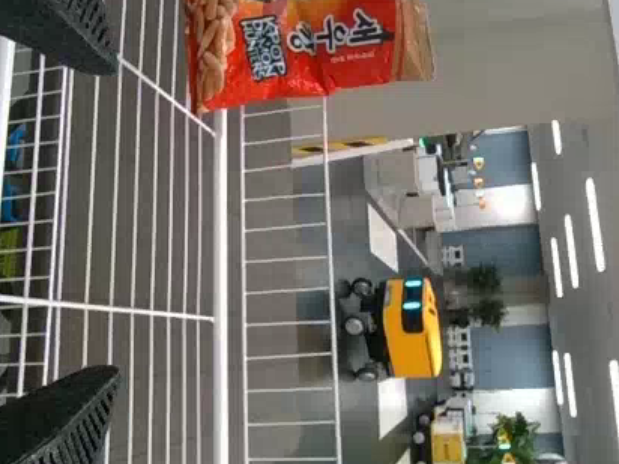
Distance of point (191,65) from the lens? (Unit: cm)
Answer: The depth is 49.1 centimeters.
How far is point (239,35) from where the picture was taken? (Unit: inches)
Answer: That's 18.8 inches.
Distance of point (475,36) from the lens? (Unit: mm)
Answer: Looks like 1580 millimeters.
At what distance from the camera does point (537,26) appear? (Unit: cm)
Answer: Approximately 152.1 centimeters.
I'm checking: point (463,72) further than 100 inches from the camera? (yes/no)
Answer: No.
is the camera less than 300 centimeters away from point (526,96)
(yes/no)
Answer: Yes.
